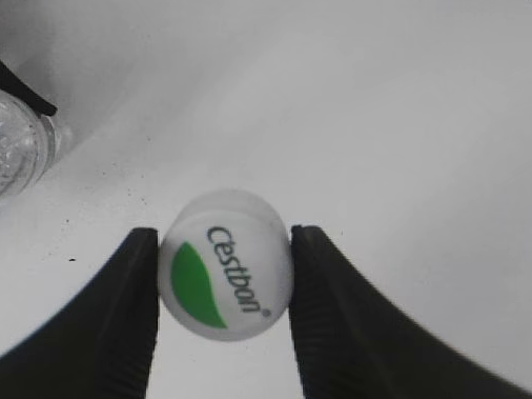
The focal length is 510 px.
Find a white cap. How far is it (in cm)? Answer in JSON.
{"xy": [225, 259], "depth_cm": 11.0}
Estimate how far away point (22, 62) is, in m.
0.326
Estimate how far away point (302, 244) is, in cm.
10.6
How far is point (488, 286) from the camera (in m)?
0.418
